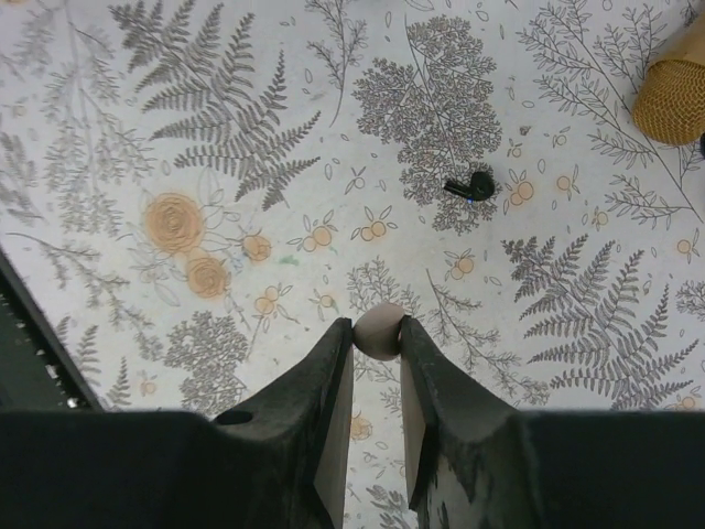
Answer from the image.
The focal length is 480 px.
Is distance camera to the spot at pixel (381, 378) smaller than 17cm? Nope
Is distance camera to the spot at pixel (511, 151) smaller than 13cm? Nope
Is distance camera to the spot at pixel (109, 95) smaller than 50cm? Yep
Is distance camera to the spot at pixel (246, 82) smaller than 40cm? Yep
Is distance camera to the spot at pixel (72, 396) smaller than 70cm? Yep
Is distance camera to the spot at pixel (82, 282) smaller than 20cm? Nope
